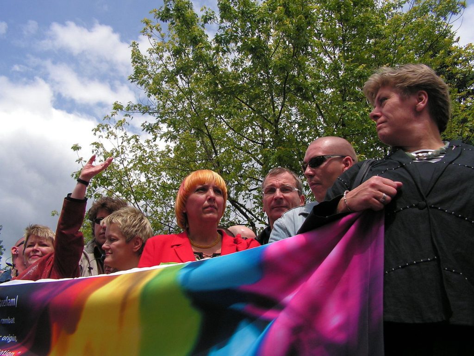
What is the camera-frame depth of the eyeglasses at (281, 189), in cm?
372.1
